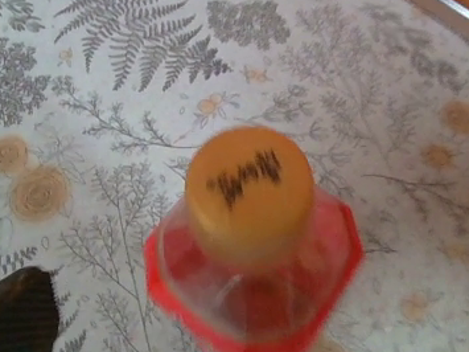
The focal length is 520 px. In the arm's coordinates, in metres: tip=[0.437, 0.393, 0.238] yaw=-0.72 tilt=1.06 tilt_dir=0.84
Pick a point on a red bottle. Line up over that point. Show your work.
Red bottle: pixel (255, 289)
Where the gripper would land: (265, 337)
Gap right in the image ≈ -0.002 m
Gap up in the image ≈ 0.010 m
Image right, in the arm's axes = (cos(yaw), sin(yaw)) = (cos(-0.72), sin(-0.72)) = (0.752, -0.659)
Image up, in the arm's axes = (-sin(yaw), cos(yaw)) = (0.659, 0.752)
Move = gap right × image right + gap up × image up = -0.002 × (0.752, -0.659) + 0.010 × (0.659, 0.752) = (0.005, 0.009) m
Target = tip + move = (0.437, 0.393) + (0.005, 0.009) = (0.442, 0.402) m
Length of the move = √(0.005² + 0.009²) = 0.010 m
Lined up before the move (within 0.02 m)? 0.010 < 0.02, so yes
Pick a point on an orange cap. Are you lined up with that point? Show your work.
Orange cap: pixel (250, 179)
Where the gripper would land: (265, 337)
Gap right in the image ≈ -0.003 m
Gap up in the image ≈ 0.024 m
Image right, in the arm's axes = (cos(yaw), sin(yaw)) = (cos(-0.72), sin(-0.72)) = (0.752, -0.659)
Image up, in the arm's axes = (-sin(yaw), cos(yaw)) = (0.659, 0.752)
Move = gap right × image right + gap up × image up = -0.003 × (0.752, -0.659) + 0.024 × (0.659, 0.752) = (0.014, 0.020) m
Target = tip + move = (0.437, 0.393) + (0.014, 0.020) = (0.451, 0.413) m
Length of the move = √(0.014² + 0.020²) = 0.024 m
Lined up (within 0.02 m)? 0.024 ≥ 0.02, so no
